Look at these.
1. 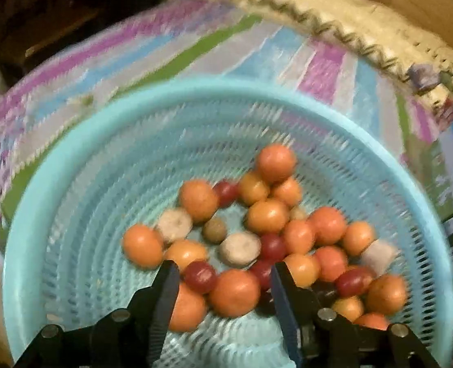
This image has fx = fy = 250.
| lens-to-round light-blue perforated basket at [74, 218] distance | 14.8 centimetres. |
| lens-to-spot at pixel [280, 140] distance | 26.2 centimetres. |
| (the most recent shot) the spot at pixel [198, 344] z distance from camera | 18.0 centimetres. |
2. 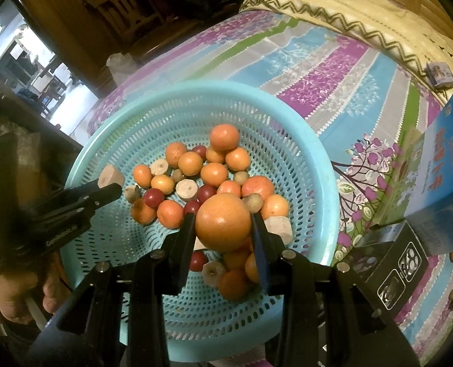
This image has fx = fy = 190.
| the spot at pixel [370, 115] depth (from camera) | 26.2 centimetres. |
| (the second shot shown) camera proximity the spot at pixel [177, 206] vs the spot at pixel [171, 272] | The spot at pixel [171, 272]. |
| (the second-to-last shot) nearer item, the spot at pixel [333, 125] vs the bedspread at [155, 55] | The spot at pixel [333, 125]. |
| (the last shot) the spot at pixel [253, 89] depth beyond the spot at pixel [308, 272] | 14.7 centimetres. |
